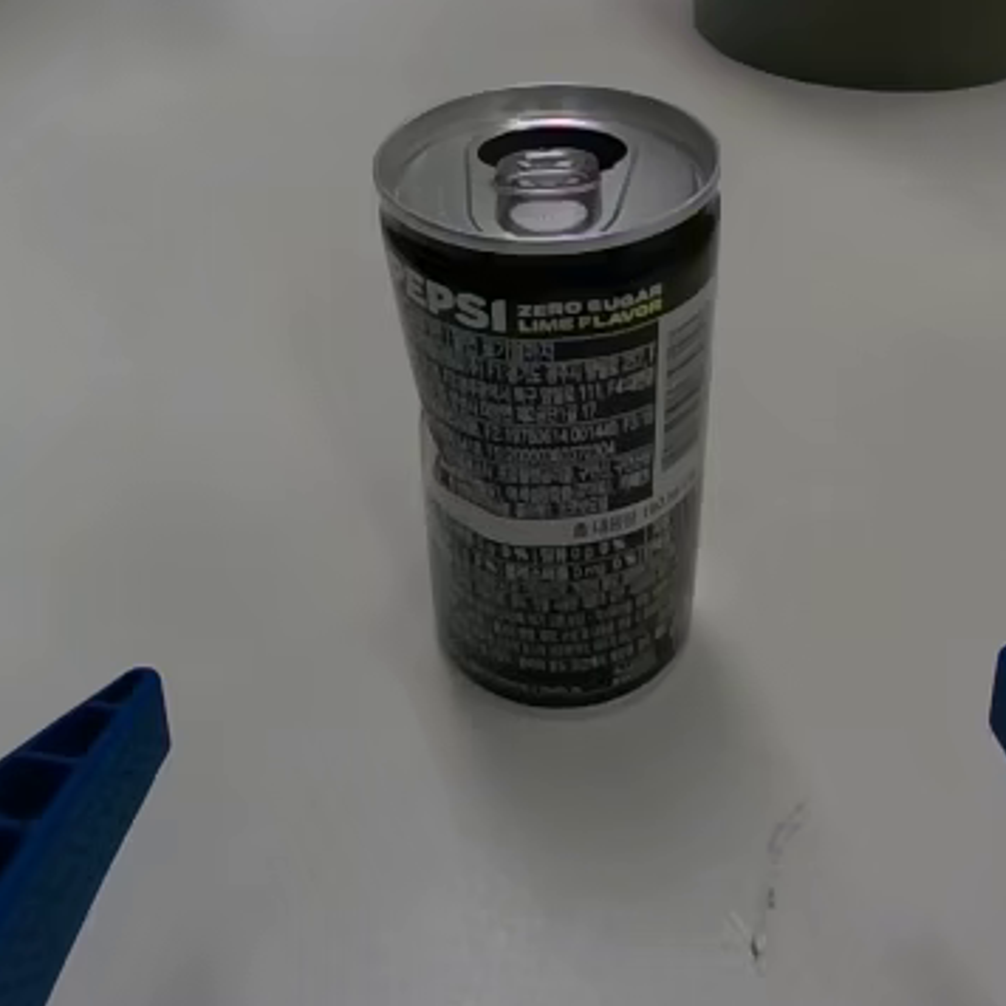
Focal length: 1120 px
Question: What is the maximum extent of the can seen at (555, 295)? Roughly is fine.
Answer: Approx. 11 centimetres.

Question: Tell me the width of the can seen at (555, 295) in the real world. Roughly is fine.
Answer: Approx. 5 centimetres.

